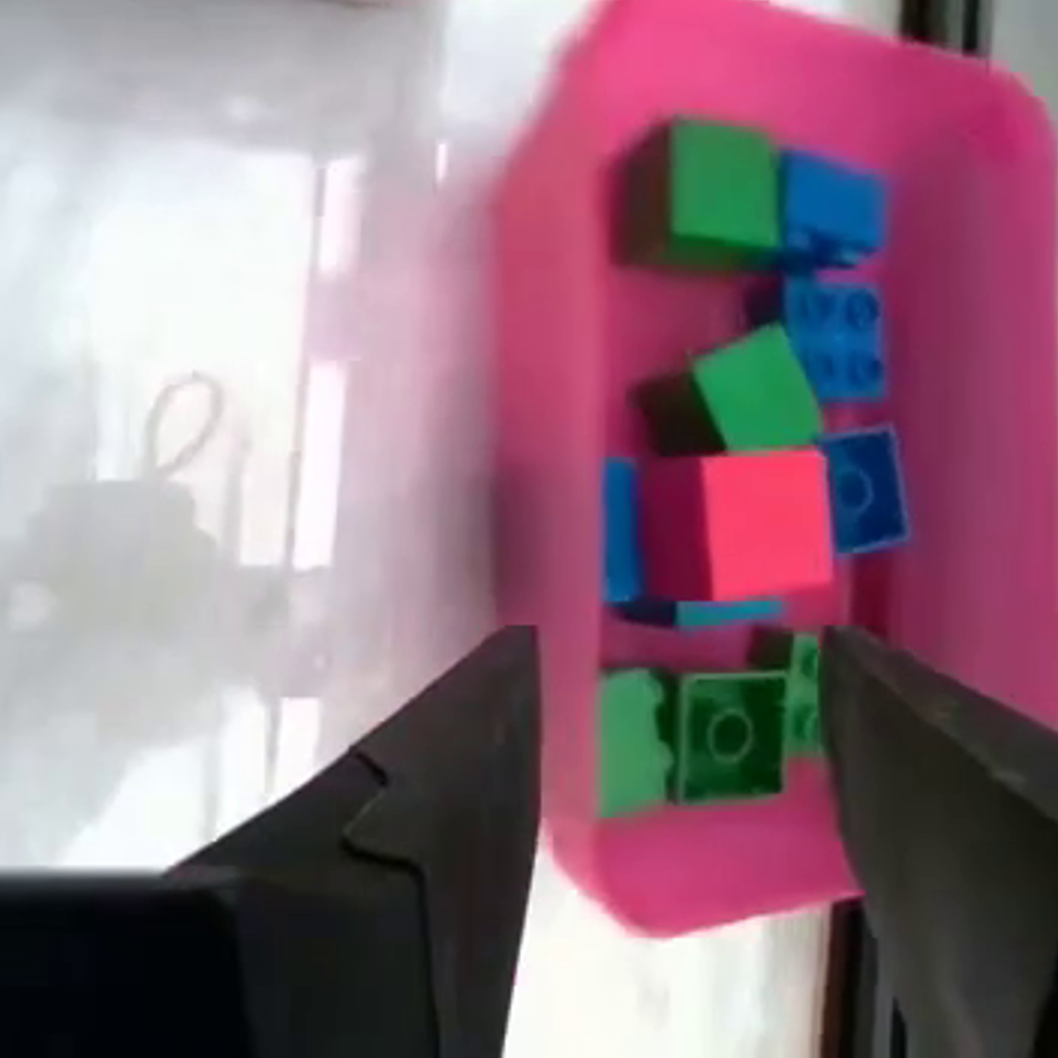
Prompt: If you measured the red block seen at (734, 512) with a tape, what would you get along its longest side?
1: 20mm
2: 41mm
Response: 2

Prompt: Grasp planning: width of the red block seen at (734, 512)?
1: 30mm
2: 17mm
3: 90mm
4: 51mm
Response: 1

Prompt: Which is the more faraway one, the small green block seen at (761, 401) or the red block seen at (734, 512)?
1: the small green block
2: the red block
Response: 1

